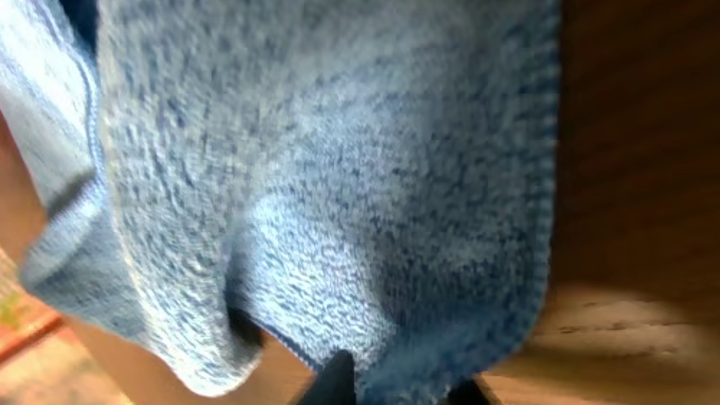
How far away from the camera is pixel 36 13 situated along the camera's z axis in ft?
0.393

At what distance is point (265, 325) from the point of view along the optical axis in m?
0.143

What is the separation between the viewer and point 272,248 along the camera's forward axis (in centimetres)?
11.3

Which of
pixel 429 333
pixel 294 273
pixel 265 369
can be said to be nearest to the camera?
pixel 429 333

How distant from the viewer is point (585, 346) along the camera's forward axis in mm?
73

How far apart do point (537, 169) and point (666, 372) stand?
0.122 feet

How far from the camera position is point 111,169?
0.085 meters

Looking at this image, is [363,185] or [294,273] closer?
[363,185]

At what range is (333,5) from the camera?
0.064 meters

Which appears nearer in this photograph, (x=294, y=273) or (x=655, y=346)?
(x=655, y=346)

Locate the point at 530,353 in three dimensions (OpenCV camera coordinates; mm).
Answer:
(31, 28, 83)

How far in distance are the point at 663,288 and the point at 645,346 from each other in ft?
0.039

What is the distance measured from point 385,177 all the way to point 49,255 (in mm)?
188

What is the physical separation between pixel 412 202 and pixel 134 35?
0.157 feet

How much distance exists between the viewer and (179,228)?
0.310ft

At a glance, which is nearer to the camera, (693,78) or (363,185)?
(693,78)

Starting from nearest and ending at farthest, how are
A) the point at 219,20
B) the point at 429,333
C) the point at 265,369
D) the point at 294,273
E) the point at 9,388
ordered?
1. the point at 219,20
2. the point at 429,333
3. the point at 294,273
4. the point at 265,369
5. the point at 9,388

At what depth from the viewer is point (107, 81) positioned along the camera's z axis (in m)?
0.073

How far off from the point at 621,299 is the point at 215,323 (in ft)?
0.326

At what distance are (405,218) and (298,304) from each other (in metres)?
0.054

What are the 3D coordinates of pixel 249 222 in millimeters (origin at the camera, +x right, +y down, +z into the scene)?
(-24, 5, 107)

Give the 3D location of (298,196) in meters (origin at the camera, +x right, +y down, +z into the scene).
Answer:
(-0.012, -0.001, 0.095)

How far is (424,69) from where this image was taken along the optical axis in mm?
64
